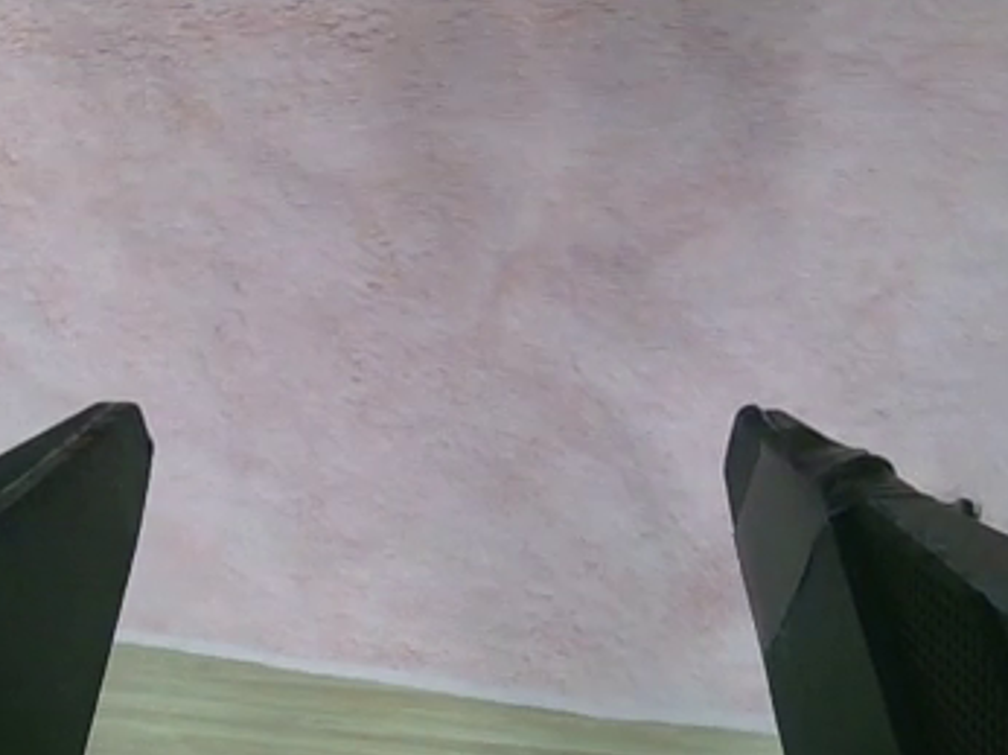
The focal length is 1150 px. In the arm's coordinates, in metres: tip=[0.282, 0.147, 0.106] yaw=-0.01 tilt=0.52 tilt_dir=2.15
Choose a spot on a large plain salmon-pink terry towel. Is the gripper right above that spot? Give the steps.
Large plain salmon-pink terry towel: at (458, 42)
Spot straight below the gripper: (579, 184)
Error right in the picture ~ -0.025 m
Error up in the picture ~ 0.027 m
Picture right, in the arm's axes = (cos(yaw), sin(yaw)) = (cos(-0.01), sin(-0.01)) = (1.000, -0.010)
Picture up, in the arm's axes = (-sin(yaw), cos(yaw)) = (0.010, 1.000)
Move = error right * picture right + error up * picture up = -0.025 * (1.000, -0.010) + 0.027 * (0.010, 1.000) = (-0.025, 0.027) m
New position = tip + move = (0.282, 0.147) + (-0.025, 0.027) = (0.257, 0.174) m
Distance to move = sqrt((-0.025)**2 + 0.027**2) = 0.037 m
Lined up (within 0.02 m)? 0.037 >= 0.02, so no
